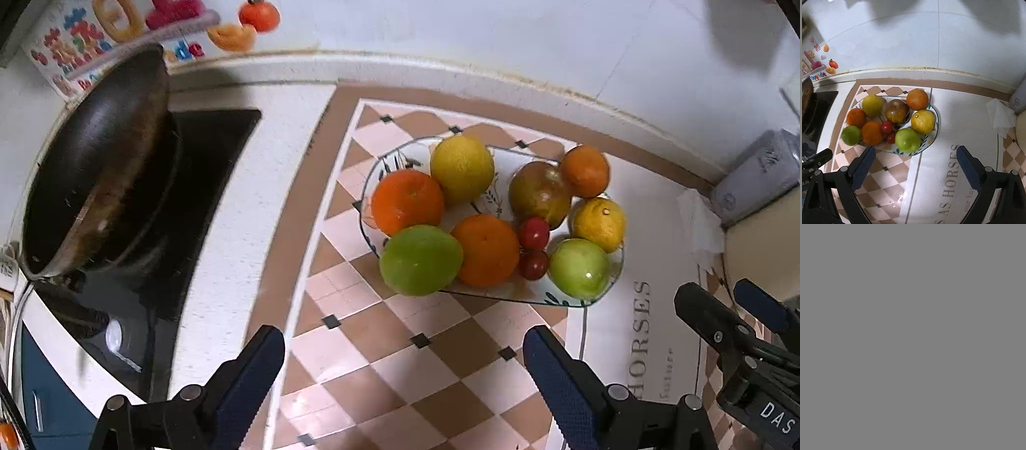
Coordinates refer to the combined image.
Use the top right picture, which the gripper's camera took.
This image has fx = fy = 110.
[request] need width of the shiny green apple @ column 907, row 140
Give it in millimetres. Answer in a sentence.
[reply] From the image, the width of the shiny green apple @ column 907, row 140 is estimated at 53 mm.
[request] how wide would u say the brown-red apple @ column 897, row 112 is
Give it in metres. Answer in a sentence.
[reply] The estimated width of the brown-red apple @ column 897, row 112 is 0.057 m.
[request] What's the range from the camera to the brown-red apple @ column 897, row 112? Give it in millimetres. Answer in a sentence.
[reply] The brown-red apple @ column 897, row 112 is at a depth of 241 mm.
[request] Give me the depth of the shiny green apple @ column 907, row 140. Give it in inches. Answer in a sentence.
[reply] From the viewpoint of this photo, the shiny green apple @ column 907, row 140 is 8.3 in away.
